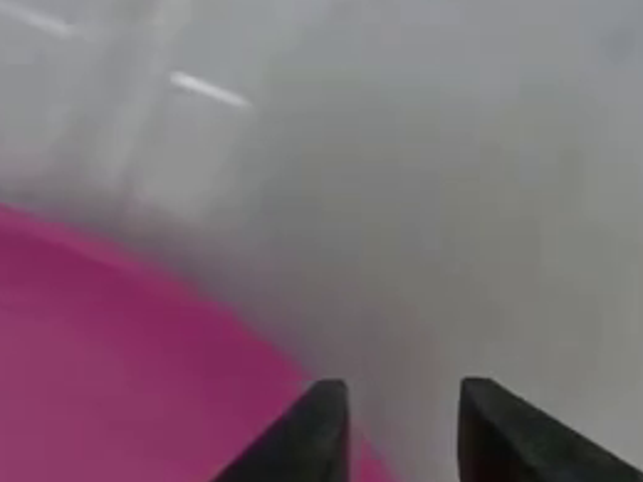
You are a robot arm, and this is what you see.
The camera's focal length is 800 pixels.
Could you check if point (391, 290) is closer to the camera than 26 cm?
yes
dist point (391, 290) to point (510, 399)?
about 5.2 cm
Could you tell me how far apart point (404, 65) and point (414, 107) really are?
about 0.7 cm
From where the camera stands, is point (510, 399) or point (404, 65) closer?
point (510, 399)
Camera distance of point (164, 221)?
about 14.2 cm
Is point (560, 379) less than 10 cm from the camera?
no
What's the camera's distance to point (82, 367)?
about 14.3 cm
